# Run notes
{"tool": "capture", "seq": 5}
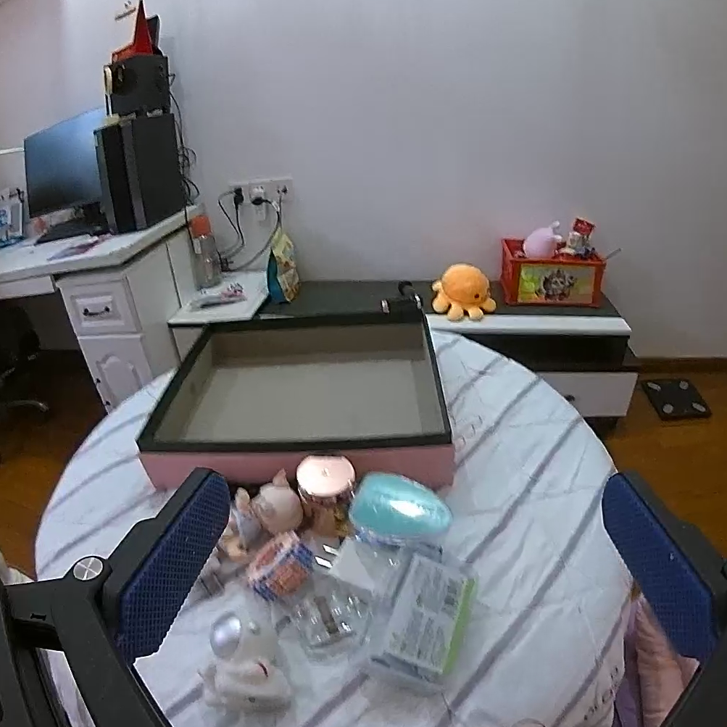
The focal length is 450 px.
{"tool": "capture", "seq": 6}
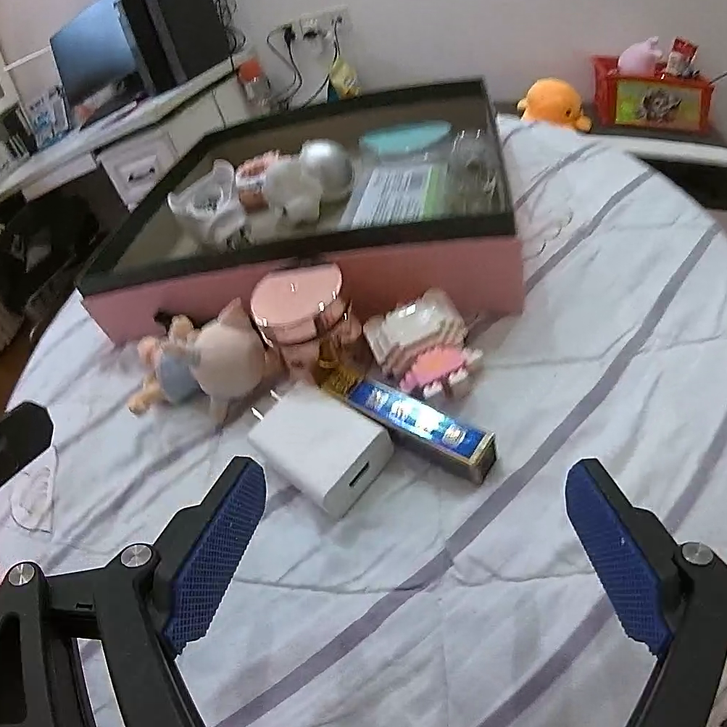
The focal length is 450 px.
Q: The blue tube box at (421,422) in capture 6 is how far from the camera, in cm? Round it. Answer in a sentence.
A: Judging by eye, the blue tube box at (421,422) in capture 6 is 17 cm from the camera.
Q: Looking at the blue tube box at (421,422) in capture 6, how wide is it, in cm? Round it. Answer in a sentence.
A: For the blue tube box at (421,422) in capture 6, the width is 2 cm.
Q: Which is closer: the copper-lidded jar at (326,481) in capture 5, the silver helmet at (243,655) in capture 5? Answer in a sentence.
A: From the camera's viewpoint, the closer of the copper-lidded jar at (326,481) in capture 5 and the silver helmet at (243,655) in capture 5 is the silver helmet.
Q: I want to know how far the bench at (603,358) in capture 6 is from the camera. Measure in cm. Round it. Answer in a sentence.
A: The bench at (603,358) in capture 6 is at a depth of 19 cm.
